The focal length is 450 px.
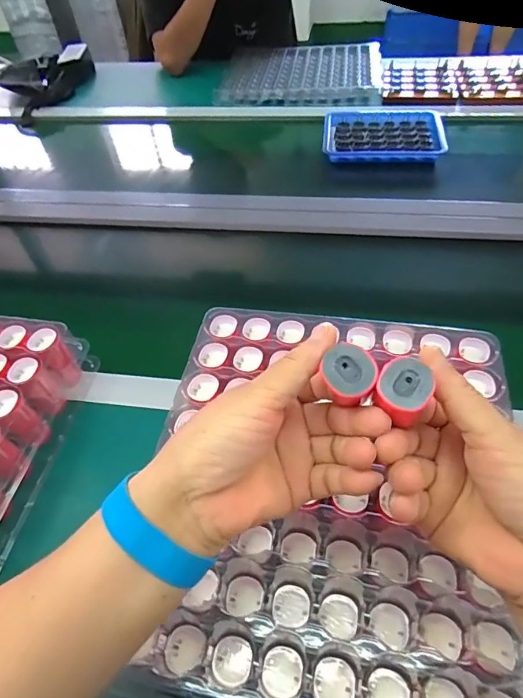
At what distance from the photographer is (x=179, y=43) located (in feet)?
3.383

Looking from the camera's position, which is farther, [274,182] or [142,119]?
[274,182]

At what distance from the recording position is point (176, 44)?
40.62 inches

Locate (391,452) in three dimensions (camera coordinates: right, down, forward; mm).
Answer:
(67, 53, 232)

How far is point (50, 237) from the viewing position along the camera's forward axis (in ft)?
3.640

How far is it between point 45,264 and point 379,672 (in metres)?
1.146

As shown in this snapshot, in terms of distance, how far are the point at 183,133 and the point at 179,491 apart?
3.939ft

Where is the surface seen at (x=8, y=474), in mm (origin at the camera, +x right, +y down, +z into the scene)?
(-236, 118, 422)

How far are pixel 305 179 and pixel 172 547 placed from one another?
144.4 centimetres

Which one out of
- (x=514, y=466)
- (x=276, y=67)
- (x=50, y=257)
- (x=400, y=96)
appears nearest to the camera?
(x=514, y=466)

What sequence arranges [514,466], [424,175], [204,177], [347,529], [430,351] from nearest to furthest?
[514,466], [430,351], [347,529], [424,175], [204,177]

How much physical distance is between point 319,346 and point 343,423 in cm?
4.8

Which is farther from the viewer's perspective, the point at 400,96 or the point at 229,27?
the point at 229,27

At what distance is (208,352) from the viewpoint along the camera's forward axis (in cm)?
46.1

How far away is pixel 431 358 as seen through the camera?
245 mm

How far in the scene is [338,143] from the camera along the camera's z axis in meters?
0.848

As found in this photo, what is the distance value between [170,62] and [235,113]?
9.50 inches

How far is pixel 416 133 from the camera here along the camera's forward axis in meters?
0.827

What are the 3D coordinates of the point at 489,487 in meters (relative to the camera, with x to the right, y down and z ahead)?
(0.111, 0.067, 0.219)

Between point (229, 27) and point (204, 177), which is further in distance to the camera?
point (204, 177)

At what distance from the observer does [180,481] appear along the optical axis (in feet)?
0.730

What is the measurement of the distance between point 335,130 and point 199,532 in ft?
2.718

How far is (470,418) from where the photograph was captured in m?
0.229
